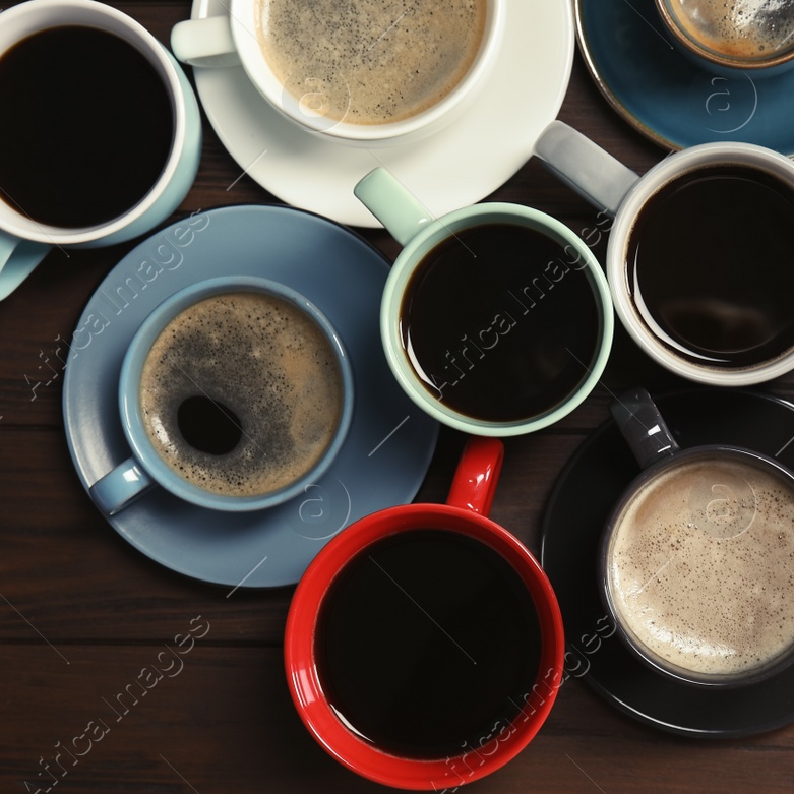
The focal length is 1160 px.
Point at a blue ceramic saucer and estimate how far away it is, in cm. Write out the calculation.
Pixel: (369, 438)
Endpoints: (223, 207), (278, 585)
Size in pixels = √((278 - 223)² + (585 - 207)²) = 382 px
Actual size ≈ 15.1 cm
Depth = focal length · actual size / size in pixels = 1160 · 15.1 / 382 = 45.9 cm
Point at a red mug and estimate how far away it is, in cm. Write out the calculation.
Pixel: (361, 540)
Endpoints: (380, 784), (481, 438)
Size in pixels = √((481 - 380)² + (784 - 438)²) = 360 px
Actual size ≈ 13.4 cm
Depth = focal length · actual size / size in pixels = 1160 · 13.4 / 360 = 43.2 cm
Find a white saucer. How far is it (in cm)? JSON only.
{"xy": [450, 145], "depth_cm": 44.9}
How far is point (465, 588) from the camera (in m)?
0.446
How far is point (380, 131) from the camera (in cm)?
43.0
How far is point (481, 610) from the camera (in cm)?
44.6
